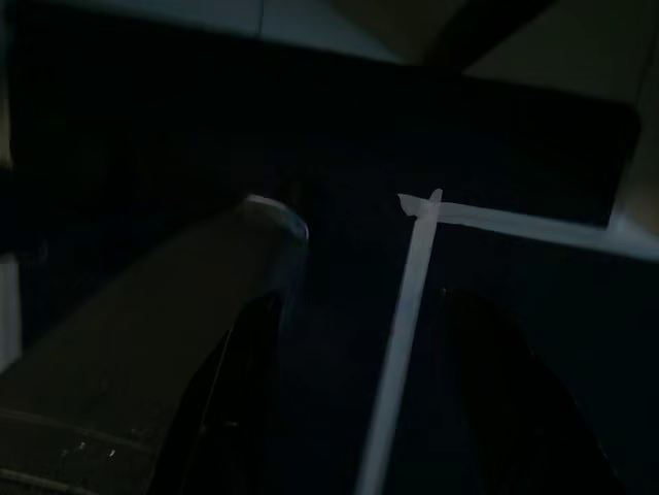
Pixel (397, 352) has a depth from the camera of 27 inches.
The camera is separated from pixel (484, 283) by 26 inches.
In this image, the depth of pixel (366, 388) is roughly 27 inches.
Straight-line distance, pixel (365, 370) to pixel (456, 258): 9 inches.
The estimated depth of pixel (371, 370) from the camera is 27 inches.
